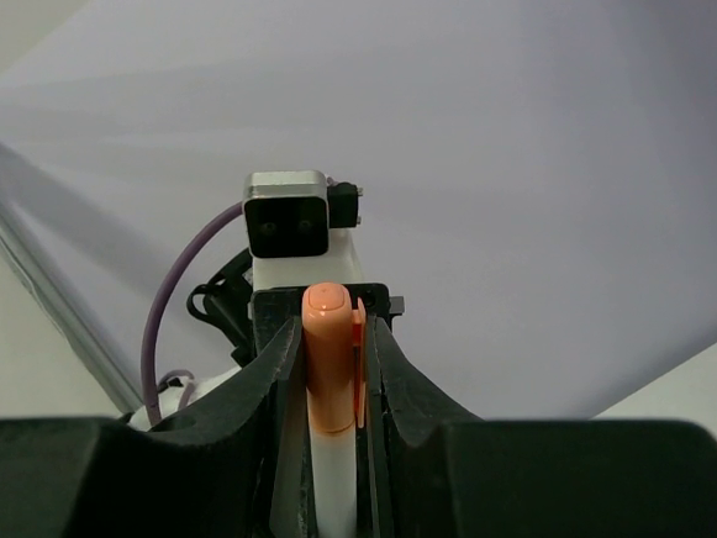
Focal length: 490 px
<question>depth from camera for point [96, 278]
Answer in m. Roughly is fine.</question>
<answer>~0.79 metres.</answer>
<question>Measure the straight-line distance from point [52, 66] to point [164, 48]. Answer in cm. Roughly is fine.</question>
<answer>~19 centimetres.</answer>
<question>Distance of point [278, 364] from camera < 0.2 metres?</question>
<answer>Yes.</answer>
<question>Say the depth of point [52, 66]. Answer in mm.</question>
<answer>~740 millimetres.</answer>
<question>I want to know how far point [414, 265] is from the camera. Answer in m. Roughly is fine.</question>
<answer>~0.72 metres.</answer>
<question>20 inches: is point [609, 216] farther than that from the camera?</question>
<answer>Yes.</answer>
